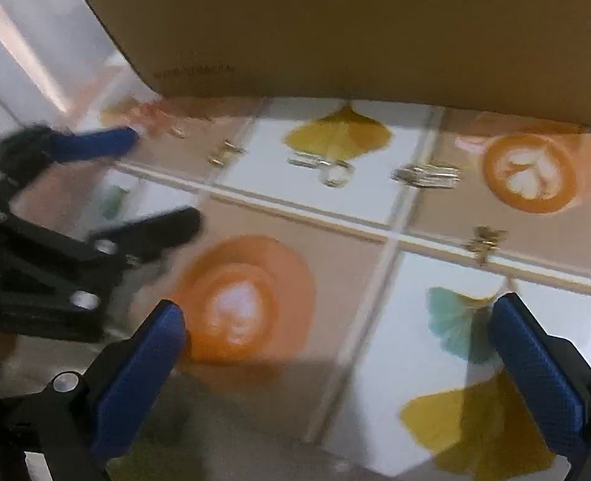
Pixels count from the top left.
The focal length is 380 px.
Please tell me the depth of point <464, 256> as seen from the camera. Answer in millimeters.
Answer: Around 127 millimeters.
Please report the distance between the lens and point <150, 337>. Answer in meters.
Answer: It's about 0.096 meters away.
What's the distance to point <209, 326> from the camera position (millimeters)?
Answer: 153 millimeters or so.
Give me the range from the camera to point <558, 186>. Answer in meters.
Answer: It's roughly 0.123 meters from the lens.
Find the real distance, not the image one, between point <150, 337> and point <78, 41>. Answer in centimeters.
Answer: 140.7 centimeters
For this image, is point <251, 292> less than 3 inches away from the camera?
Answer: nope
